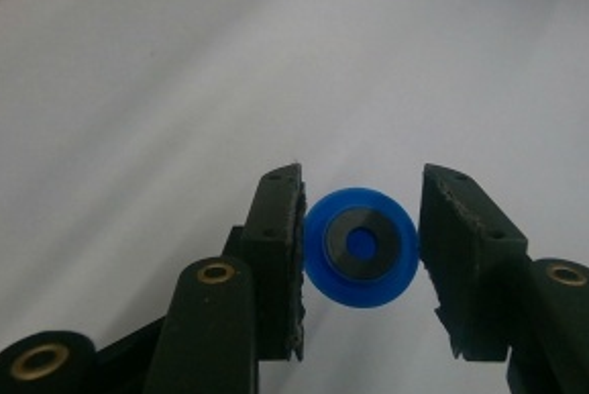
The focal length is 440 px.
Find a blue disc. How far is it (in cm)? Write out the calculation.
Pixel: (361, 233)
Endpoints: (360, 188), (360, 307)
Size in the image = 307 - 188 = 119 px
Physical size ≈ 2.4 cm
Distance = focal length * physical size / size in the image = 440 * 2.4 / 119 = 8.9 cm
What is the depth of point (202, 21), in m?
0.197
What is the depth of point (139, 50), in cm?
18.4
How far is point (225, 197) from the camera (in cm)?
15.9
